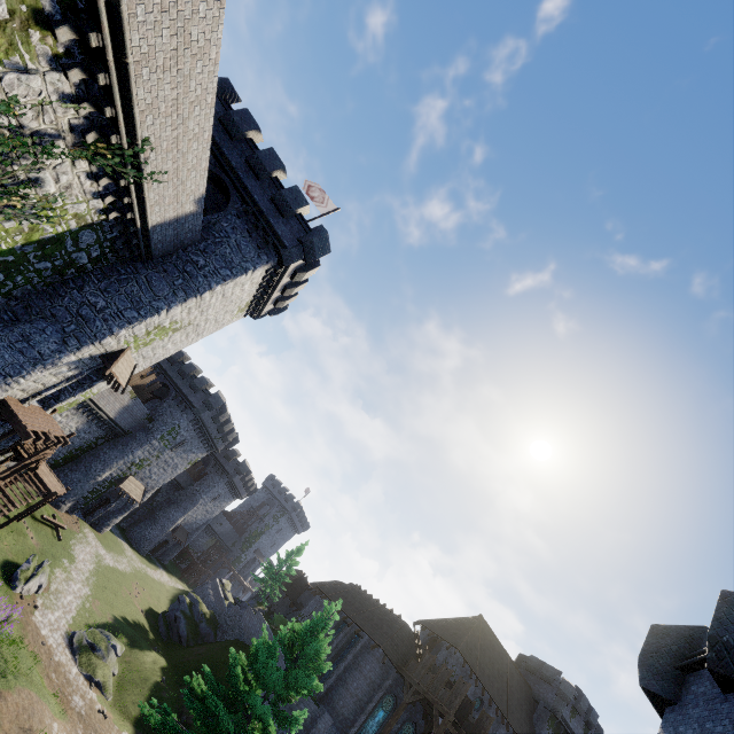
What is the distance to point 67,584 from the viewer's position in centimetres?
2606

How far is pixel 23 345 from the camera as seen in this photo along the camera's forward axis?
49.0 ft

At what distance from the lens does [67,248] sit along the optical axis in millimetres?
14438

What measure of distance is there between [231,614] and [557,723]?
124ft

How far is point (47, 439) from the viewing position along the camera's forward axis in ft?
58.5

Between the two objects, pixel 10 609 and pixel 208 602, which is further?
pixel 208 602

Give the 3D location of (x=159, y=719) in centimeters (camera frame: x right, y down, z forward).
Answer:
(-743, 1266, 1318)

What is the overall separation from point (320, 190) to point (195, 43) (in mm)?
16900

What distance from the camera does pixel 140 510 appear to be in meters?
50.3

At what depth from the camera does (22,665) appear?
1641 cm

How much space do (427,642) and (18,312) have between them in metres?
45.7

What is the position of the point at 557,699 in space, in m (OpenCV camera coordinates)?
(21.38, 37.18, 41.09)

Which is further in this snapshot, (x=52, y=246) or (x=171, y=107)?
(x=52, y=246)

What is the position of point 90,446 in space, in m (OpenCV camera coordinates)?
(-26.37, 7.59, 34.94)

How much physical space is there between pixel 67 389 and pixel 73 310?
702 centimetres

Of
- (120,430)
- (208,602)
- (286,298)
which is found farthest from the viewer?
(208,602)

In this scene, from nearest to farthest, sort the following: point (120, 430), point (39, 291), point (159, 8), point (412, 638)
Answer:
point (159, 8) → point (39, 291) → point (412, 638) → point (120, 430)

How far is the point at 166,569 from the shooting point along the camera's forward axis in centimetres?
5459

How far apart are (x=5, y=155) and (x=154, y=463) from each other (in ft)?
123

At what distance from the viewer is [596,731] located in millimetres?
41906

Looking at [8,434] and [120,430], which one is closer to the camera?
[8,434]

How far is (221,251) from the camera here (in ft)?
64.7

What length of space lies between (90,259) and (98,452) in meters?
27.2
